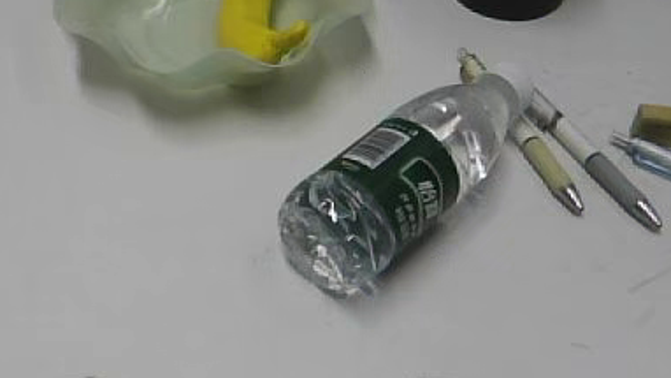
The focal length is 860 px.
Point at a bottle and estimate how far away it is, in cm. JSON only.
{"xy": [367, 204], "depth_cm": 40.7}
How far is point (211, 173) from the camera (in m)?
0.503
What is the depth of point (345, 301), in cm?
43.7
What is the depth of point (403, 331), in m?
0.424
